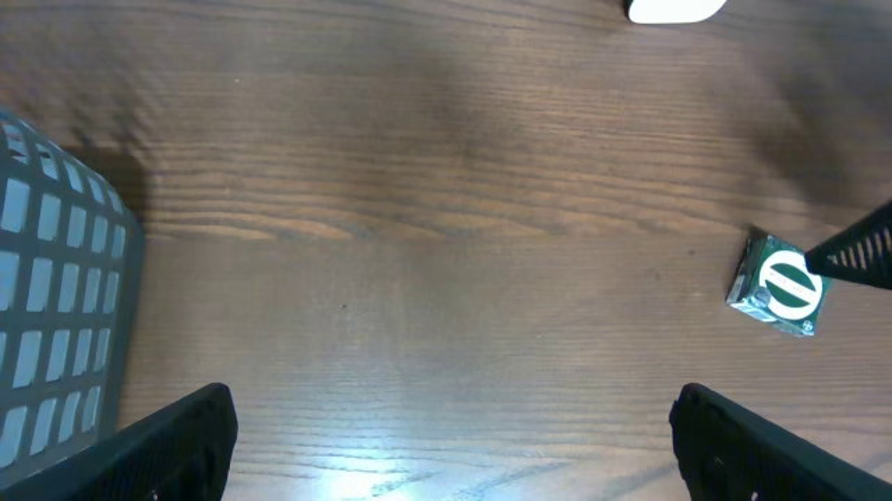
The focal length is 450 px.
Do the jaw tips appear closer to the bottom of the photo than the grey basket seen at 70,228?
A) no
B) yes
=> B)
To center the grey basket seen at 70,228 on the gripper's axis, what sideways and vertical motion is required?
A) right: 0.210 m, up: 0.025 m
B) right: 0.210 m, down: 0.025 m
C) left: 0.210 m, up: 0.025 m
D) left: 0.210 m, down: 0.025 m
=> D)
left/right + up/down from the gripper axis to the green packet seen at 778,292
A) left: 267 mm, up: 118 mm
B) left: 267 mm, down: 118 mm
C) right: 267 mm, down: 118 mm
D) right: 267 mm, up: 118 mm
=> C)
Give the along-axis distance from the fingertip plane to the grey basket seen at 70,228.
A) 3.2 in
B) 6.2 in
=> B)
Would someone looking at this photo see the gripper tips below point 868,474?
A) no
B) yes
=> A)
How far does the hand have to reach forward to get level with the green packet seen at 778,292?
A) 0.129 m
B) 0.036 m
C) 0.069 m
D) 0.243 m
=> D)
